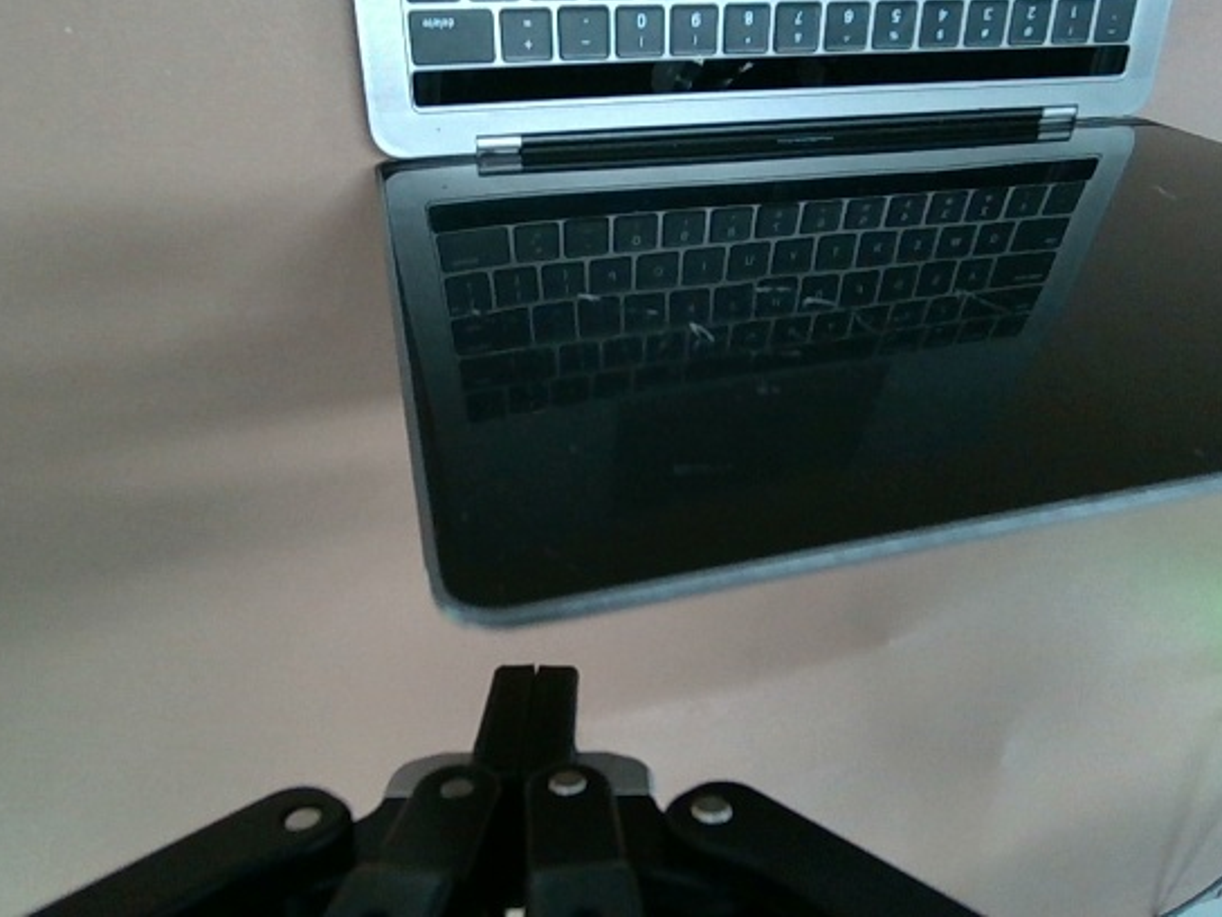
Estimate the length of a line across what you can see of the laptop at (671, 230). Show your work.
Real size ~ 18.9 cm
Opposite edges: (389, 230), (1095, 230)
Size in pixels = 1095 - 389 = 706 px
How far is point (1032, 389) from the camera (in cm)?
16.0
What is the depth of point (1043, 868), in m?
0.569
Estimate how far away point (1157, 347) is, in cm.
17.3
